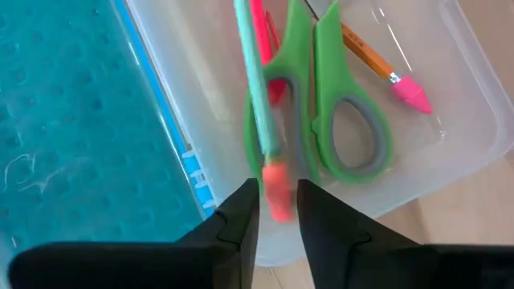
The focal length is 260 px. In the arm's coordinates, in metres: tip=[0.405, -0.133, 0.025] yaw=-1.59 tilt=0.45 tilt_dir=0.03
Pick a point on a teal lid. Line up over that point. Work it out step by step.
Teal lid: pixel (72, 120)
Spot straight below the gripper: (282, 192)
Gap right in the image ~ -0.117 m
Gap up in the image ~ 0.038 m
Image right, in the arm's axes = (cos(yaw), sin(yaw)) = (cos(-1.59), sin(-1.59)) = (-0.019, -1.000)
Image up, in the arm's axes = (-sin(yaw), cos(yaw)) = (1.000, -0.019)
Move = gap right * image right + gap up * image up = -0.117 * (-0.019, -1.000) + 0.038 * (1.000, -0.019) = (0.040, 0.116) m
New position = tip + move = (0.405, -0.133) + (0.040, 0.116) = (0.445, -0.017) m
Distance to move = sqrt(0.040**2 + 0.116**2) = 0.123 m
Lined up before moving (within 0.02 m)? 0.123 >= 0.02, so no
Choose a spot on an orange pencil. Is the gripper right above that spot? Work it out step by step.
Orange pencil: pixel (377, 68)
Spot straight below the gripper: (282, 192)
Gap right in the image ~ 0.055 m
Gap up in the image ~ 0.065 m
Image right, in the arm's axes = (cos(yaw), sin(yaw)) = (cos(-1.59), sin(-1.59)) = (-0.019, -1.000)
Image up, in the arm's axes = (-sin(yaw), cos(yaw)) = (1.000, -0.019)
Move = gap right * image right + gap up * image up = 0.055 * (-0.019, -1.000) + 0.065 * (1.000, -0.019) = (0.064, -0.056) m
New position = tip + move = (0.405, -0.133) + (0.064, -0.056) = (0.469, -0.189) m
Distance to move = sqrt(0.064**2 + (-0.056)**2) = 0.085 m
Lined up (within 0.02 m)? 0.085 >= 0.02, so no
